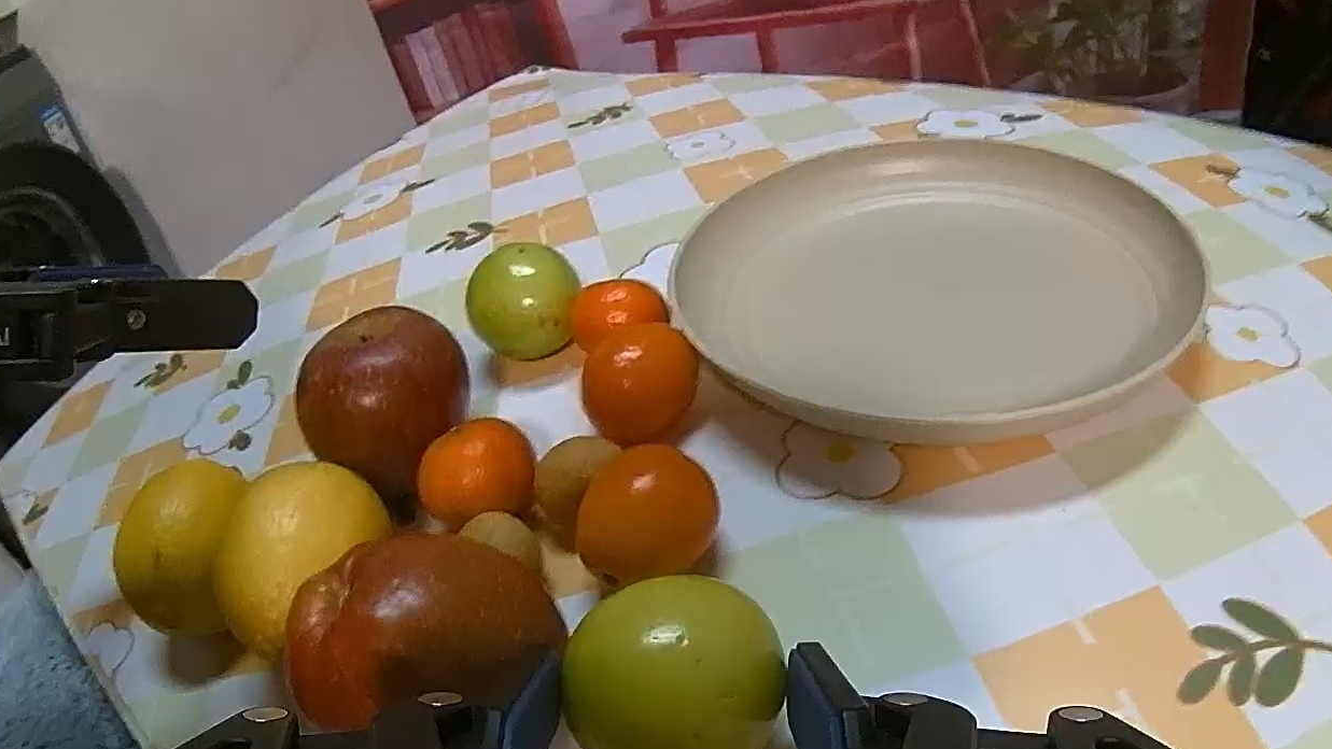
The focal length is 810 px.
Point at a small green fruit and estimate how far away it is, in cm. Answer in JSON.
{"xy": [523, 300], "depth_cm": 28.8}
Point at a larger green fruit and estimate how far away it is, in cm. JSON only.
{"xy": [674, 677], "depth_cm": 12.9}
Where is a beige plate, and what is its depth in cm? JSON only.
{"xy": [938, 284], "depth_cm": 28.6}
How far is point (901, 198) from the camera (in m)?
0.330
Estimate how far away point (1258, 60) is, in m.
0.915
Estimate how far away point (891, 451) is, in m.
0.237
